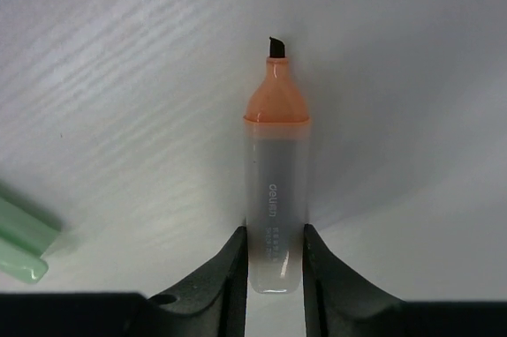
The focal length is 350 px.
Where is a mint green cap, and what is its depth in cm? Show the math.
Location: (20, 238)
Endpoints: (0, 270), (27, 214)
Size in pixels = √((27 − 0)² + (270 − 214)²) = 62 px
True size ≈ 2.4 cm
Distance from the camera = focal length × true size / size in pixels = 350 × 2.4 / 62 = 13.5 cm
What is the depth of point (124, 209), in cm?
14.2
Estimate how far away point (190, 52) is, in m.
0.114
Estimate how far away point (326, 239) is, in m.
0.153
